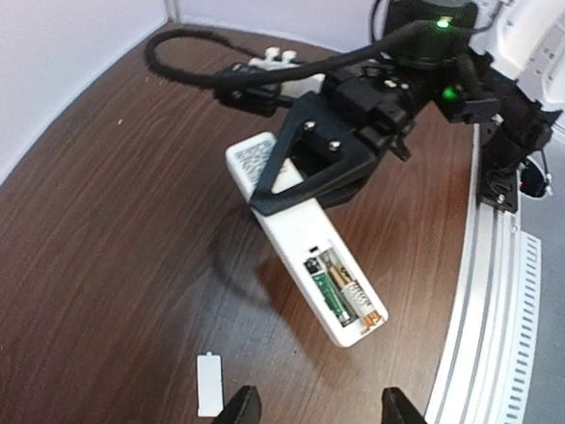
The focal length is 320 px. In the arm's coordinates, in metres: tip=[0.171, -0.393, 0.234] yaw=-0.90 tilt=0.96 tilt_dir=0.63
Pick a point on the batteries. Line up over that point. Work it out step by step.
Batteries: at (339, 291)
Where the gripper would land: (307, 405)
Gap right in the picture ≈ 0.016 m
Gap up in the picture ≈ 0.065 m
Picture right, in the arm's axes = (cos(yaw), sin(yaw)) = (cos(-0.90), sin(-0.90)) = (0.622, -0.783)
Picture up, in the arm's axes = (-sin(yaw), cos(yaw)) = (0.783, 0.622)
Move = gap right * picture right + gap up * picture up = 0.016 * (0.622, -0.783) + 0.065 * (0.783, 0.622) = (0.061, 0.028) m
New position = tip + move = (0.171, -0.393) + (0.061, 0.028) = (0.232, -0.365) m
Length of the move = sqrt(0.061^2 + 0.028^2) = 0.067 m
Lined up already (within 0.02 m)? 0.067 >= 0.02, so no
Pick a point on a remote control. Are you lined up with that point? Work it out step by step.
Remote control: at (290, 225)
Where the gripper would land: (307, 405)
Gap right in the picture ≈ -0.015 m
Gap up in the picture ≈ 0.102 m
Picture right, in the arm's axes = (cos(yaw), sin(yaw)) = (cos(-0.90), sin(-0.90)) = (0.622, -0.783)
Picture up, in the arm's axes = (-sin(yaw), cos(yaw)) = (0.783, 0.622)
Move = gap right * picture right + gap up * picture up = -0.015 * (0.622, -0.783) + 0.102 * (0.783, 0.622) = (0.071, 0.075) m
New position = tip + move = (0.171, -0.393) + (0.071, 0.075) = (0.242, -0.318) m
Length of the move = sqrt(0.071^2 + 0.075^2) = 0.103 m
Lined up (within 0.02 m)? 0.103 >= 0.02, so no
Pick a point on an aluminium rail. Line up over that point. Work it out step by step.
Aluminium rail: at (501, 283)
Where the gripper would land: (307, 405)
Gap right in the picture ≈ 0.243 m
Gap up in the picture ≈ 0.130 m
Picture right, in the arm's axes = (cos(yaw), sin(yaw)) = (cos(-0.90), sin(-0.90)) = (0.622, -0.783)
Picture up, in the arm's axes = (-sin(yaw), cos(yaw)) = (0.783, 0.622)
Move = gap right * picture right + gap up * picture up = 0.243 * (0.622, -0.783) + 0.130 * (0.783, 0.622) = (0.253, -0.109) m
New position = tip + move = (0.171, -0.393) + (0.253, -0.109) = (0.424, -0.502) m
Length of the move = sqrt(0.253^2 + (-0.109)^2) = 0.275 m
Lined up already (within 0.02 m)? 0.275 >= 0.02, so no
